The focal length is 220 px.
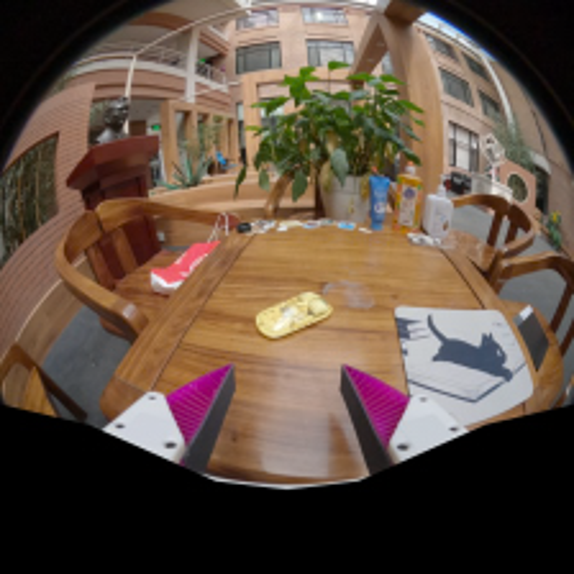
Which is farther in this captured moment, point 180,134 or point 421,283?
point 180,134

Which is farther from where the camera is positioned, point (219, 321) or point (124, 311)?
point (124, 311)

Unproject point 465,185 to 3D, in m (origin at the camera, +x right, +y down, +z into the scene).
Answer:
(5.350, -3.023, 4.531)

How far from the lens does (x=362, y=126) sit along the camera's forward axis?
73.7cm

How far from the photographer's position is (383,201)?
572 mm

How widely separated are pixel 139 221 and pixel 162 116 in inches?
190.37

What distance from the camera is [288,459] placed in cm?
16.0

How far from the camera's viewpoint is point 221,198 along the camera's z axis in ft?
6.812

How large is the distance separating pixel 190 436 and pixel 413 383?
24.3 cm

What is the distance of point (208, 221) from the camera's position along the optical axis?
2.881ft

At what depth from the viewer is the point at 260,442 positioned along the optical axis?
177 millimetres

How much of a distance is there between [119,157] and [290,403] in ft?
5.185

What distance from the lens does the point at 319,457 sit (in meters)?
0.160

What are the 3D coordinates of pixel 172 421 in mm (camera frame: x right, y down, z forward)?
(-52, 62, 78)

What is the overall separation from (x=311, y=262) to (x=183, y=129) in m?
6.769

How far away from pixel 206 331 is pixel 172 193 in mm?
2441

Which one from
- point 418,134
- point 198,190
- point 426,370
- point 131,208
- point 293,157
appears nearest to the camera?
point 426,370

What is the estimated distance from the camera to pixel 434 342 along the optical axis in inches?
10.26

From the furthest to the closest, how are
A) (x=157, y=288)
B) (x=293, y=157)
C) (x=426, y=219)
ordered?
(x=293, y=157) > (x=157, y=288) > (x=426, y=219)

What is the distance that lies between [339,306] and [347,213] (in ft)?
2.646

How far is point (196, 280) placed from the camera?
16.68 inches

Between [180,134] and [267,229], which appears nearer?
[267,229]

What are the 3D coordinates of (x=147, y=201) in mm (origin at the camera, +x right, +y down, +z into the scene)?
(-655, -398, 843)
